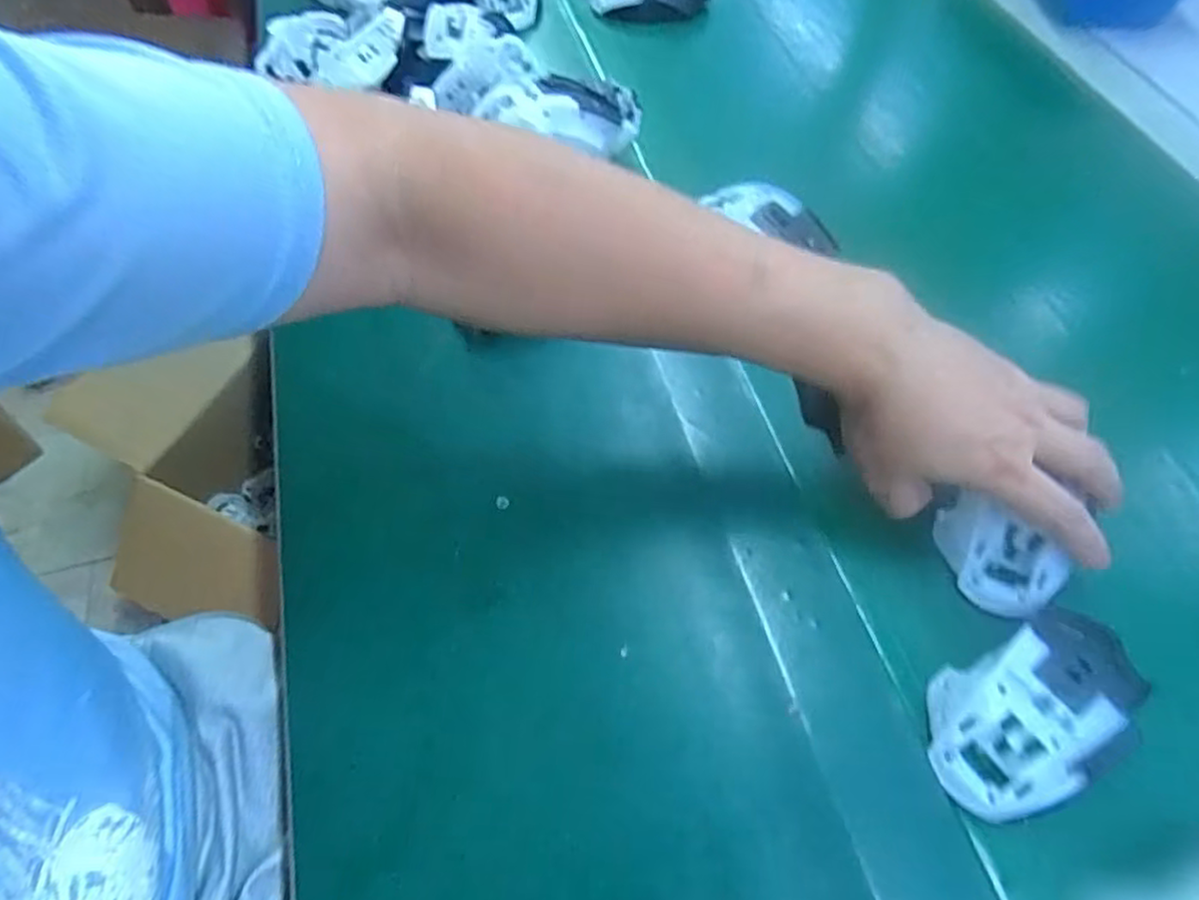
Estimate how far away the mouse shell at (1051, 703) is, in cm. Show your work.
Opposite edges: (935, 775), (1131, 661)
True span ≈ 10.7 cm
Apparent span = sqrt((1131 - 935)^2 + (775 - 661)^2) = 227 px
Focal length ≈ 690 px
Distance = focal length * true span / apparent span = 690 * 10.7 / 227 = 32.5 cm
